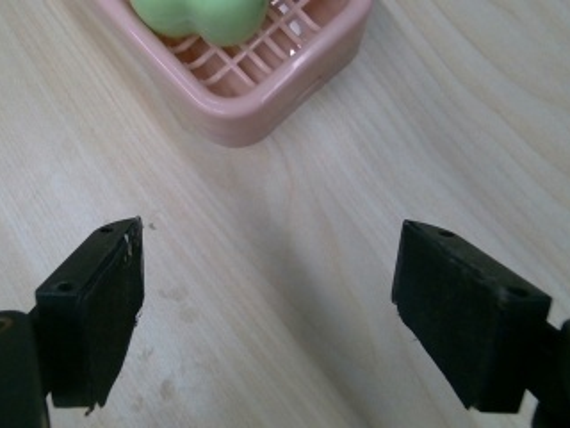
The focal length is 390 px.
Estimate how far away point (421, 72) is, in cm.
16.6
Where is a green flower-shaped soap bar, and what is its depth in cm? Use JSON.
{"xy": [225, 20], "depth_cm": 13.1}
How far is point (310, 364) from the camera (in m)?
0.158
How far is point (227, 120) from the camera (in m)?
0.141
